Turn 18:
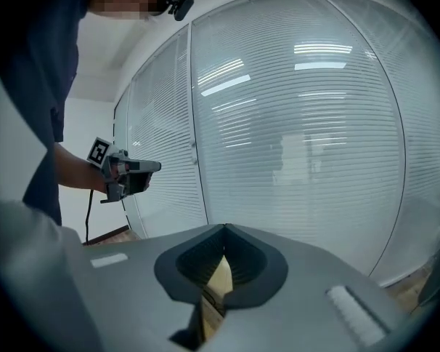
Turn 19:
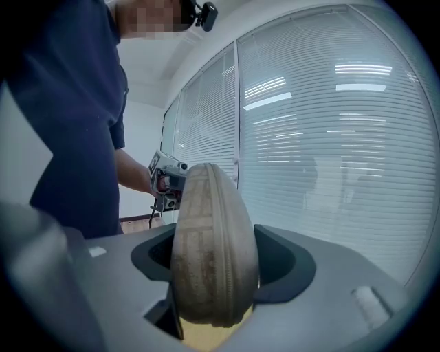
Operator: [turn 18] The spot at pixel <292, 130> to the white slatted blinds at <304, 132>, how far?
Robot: ~4.6 centimeters
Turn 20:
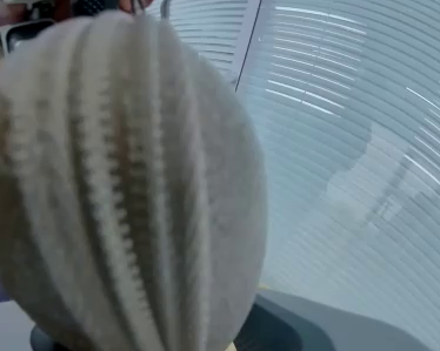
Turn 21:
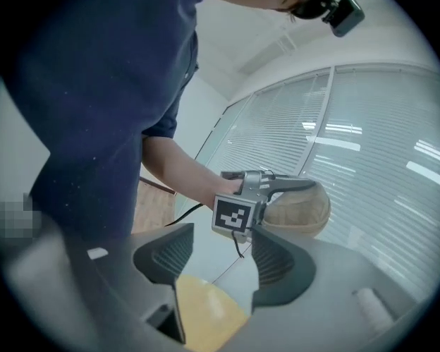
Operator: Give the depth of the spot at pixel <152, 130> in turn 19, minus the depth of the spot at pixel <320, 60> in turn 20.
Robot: 157.1 centimeters
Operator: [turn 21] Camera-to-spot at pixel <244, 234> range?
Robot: ~13.1 centimeters
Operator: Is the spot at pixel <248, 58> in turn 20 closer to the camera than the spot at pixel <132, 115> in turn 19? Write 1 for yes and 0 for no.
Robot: 1
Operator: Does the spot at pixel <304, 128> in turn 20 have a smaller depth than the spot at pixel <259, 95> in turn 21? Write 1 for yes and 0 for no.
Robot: 1
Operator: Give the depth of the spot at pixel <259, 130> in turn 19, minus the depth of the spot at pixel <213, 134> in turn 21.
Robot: -140.3 centimeters
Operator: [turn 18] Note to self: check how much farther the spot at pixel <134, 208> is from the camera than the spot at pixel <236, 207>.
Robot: ~78.5 centimeters
